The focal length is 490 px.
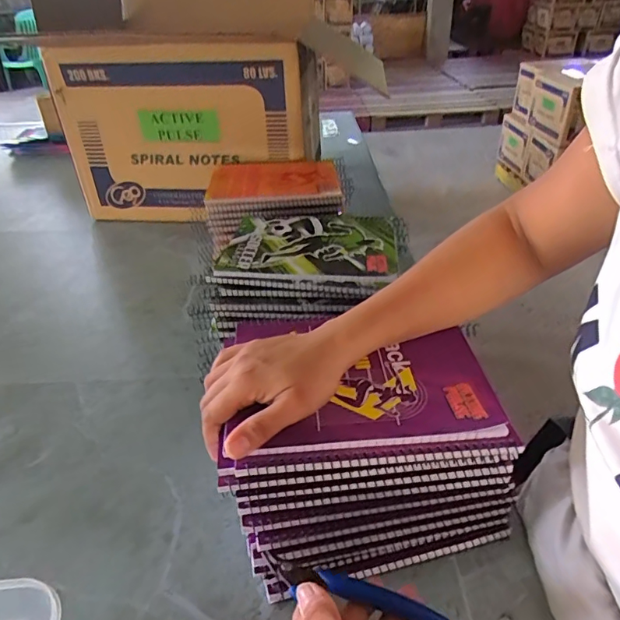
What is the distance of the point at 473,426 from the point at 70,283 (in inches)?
25.68

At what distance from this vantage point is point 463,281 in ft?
1.294

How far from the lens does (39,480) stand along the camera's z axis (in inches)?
18.01

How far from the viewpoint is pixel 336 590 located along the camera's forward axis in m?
0.321

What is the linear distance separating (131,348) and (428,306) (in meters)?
0.387

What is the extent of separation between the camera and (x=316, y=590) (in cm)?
29.4

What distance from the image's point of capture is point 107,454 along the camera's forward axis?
475mm

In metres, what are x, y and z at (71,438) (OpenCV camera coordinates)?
(-0.243, 0.131, 0.497)

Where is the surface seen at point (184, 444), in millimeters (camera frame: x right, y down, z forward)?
(-123, 132, 478)

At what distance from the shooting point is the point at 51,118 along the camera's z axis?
4.212 ft

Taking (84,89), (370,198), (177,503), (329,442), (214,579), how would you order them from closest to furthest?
(329,442) → (214,579) → (177,503) → (84,89) → (370,198)

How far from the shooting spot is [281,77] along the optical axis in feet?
2.535

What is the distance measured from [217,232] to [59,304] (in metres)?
0.256

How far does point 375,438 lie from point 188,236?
0.651 meters

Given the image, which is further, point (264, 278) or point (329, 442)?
point (264, 278)

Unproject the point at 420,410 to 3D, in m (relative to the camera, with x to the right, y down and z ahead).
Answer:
(0.082, 0.074, 0.358)

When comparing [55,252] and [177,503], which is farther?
[55,252]

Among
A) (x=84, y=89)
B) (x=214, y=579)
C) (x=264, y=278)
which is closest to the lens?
(x=214, y=579)

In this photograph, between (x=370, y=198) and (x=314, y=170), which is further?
(x=370, y=198)

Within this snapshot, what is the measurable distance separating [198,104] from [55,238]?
35.8 centimetres

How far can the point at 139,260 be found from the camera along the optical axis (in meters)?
0.807

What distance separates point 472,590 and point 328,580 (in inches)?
4.60

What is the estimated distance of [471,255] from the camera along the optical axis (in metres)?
0.398
